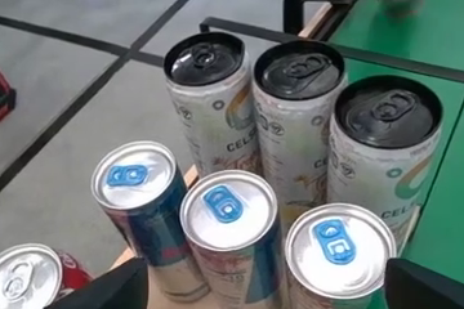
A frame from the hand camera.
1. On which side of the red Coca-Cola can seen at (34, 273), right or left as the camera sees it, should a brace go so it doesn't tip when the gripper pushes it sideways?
left
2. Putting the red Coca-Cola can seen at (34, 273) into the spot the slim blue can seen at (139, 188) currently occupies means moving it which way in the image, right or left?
right
